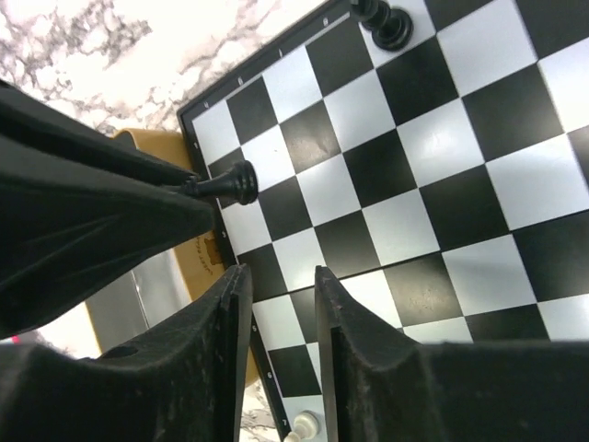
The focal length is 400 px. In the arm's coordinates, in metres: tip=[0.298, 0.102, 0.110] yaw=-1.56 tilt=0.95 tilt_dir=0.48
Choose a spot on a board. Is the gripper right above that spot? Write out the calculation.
Board: at (467, 158)
Where the gripper would land: (364, 250)
Error right in the picture: about 0.051 m
Error up in the picture: about 0.044 m
Picture right, in the arm's axes = (cos(yaw), sin(yaw)) = (cos(-1.56), sin(-1.56)) = (0.011, -1.000)
Picture up, in the arm's axes = (-sin(yaw), cos(yaw)) = (1.000, 0.011)
Move = error right * picture right + error up * picture up = 0.051 * (0.011, -1.000) + 0.044 * (1.000, 0.011) = (0.045, -0.051) m
New position = tip + move = (0.298, 0.102) + (0.045, -0.051) = (0.343, 0.051) m
Length of the move = sqrt(0.045^2 + (-0.051)^2) = 0.068 m
Lined up (within 0.02 m)? 0.068 >= 0.02, so no
